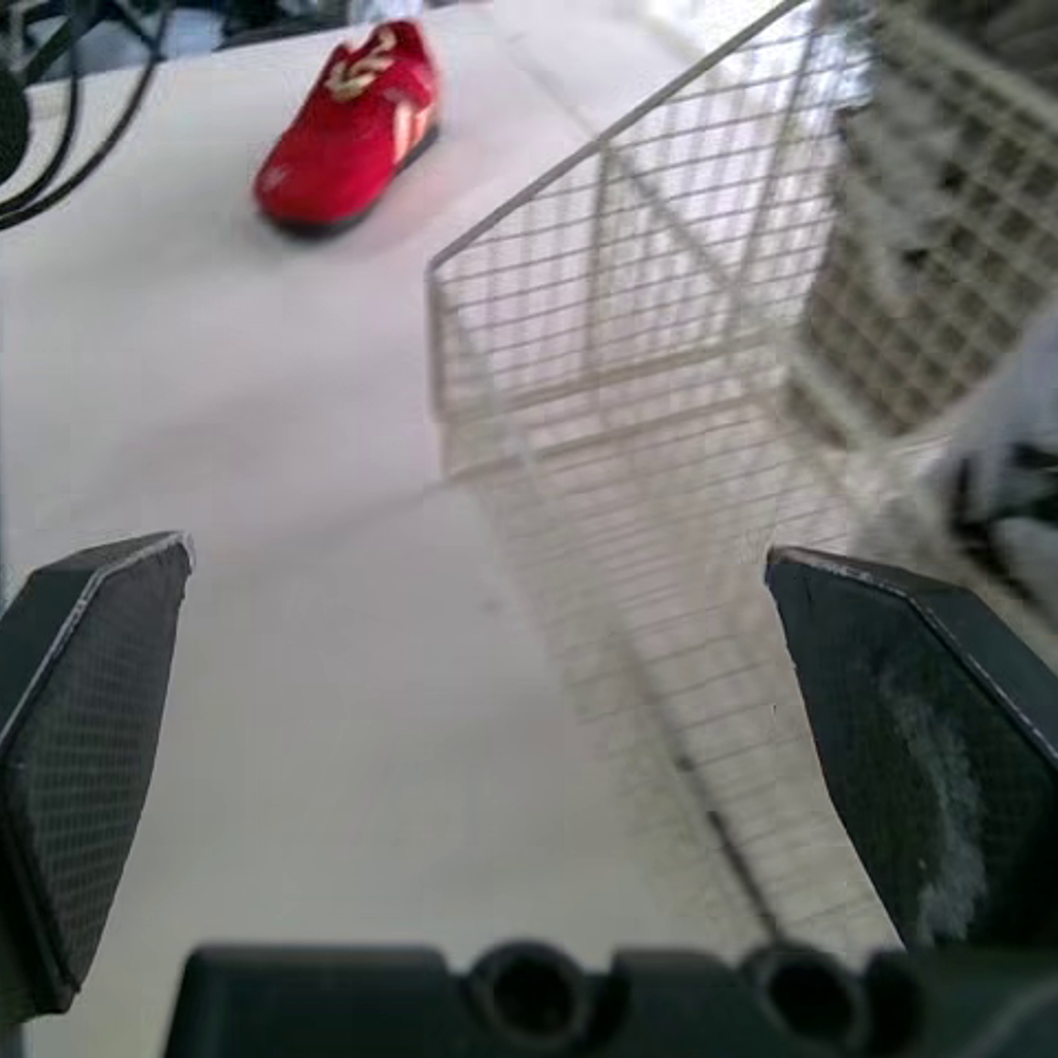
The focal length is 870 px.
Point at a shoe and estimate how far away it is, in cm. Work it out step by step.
Location: (366, 120)
Opposite edges: (306, 99), (409, 164)
Apparent size = √((409 − 306)² + (164 − 99)²) = 122 px
Physical size ≈ 7.2 cm
Depth = focal length × physical size / apparent size = 870 × 7.2 / 122 = 51.3 cm
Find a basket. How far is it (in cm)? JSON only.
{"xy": [651, 380], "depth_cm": 41.5}
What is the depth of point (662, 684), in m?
0.33
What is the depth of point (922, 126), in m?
0.25
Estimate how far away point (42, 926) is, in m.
0.07
